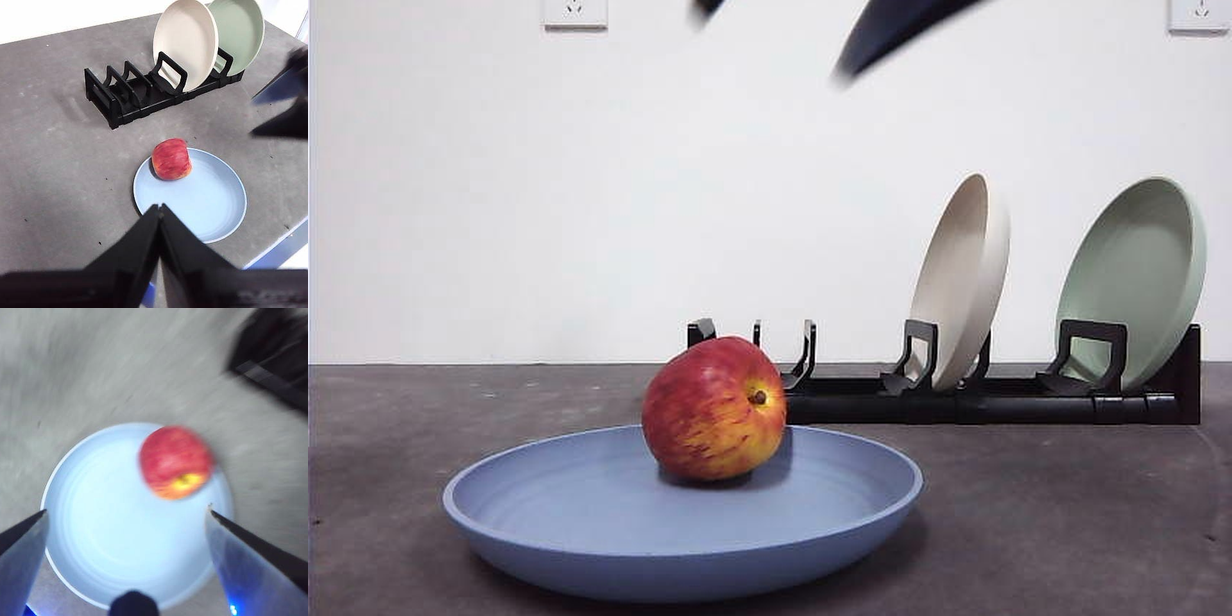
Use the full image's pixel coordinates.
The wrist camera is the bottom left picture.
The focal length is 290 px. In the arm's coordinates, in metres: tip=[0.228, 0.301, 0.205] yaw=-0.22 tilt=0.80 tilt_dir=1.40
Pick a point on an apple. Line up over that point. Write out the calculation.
Apple: pixel (176, 462)
Spot straight below the gripper: (135, 559)
Error right in the picture ~ 0.038 m
Error up in the picture ~ 0.075 m
Picture right, in the arm's axes = (cos(yaw), sin(yaw)) = (cos(-0.22), sin(-0.22)) = (0.976, -0.218)
Picture up, in the arm's axes = (-sin(yaw), cos(yaw)) = (0.218, 0.976)
Move = error right * picture right + error up * picture up = 0.038 * (0.976, -0.218) + 0.075 * (0.218, 0.976) = (0.053, 0.065) m
New position = tip + move = (0.228, 0.301) + (0.053, 0.065) = (0.281, 0.366) m
Length of the move = sqrt(0.053**2 + 0.065**2) = 0.084 m
Lined up before moving (within 0.02 m)? 0.084 >= 0.02, so no
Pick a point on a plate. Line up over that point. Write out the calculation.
Plate: pixel (105, 526)
Spot straight below the gripper: (135, 559)
Error right in the picture ~ -0.033 m
Error up in the picture ~ 0.035 m
Picture right, in the arm's axes = (cos(yaw), sin(yaw)) = (cos(-0.22), sin(-0.22)) = (0.976, -0.218)
Picture up, in the arm's axes = (-sin(yaw), cos(yaw)) = (0.218, 0.976)
Move = error right * picture right + error up * picture up = -0.033 * (0.976, -0.218) + 0.035 * (0.218, 0.976) = (-0.025, 0.041) m
New position = tip + move = (0.228, 0.301) + (-0.025, 0.041) = (0.203, 0.342) m
Length of the move = sqrt((-0.025)**2 + 0.041**2) = 0.048 m
Lined up before moving (within 0.02 m)? 0.048 >= 0.02, so no
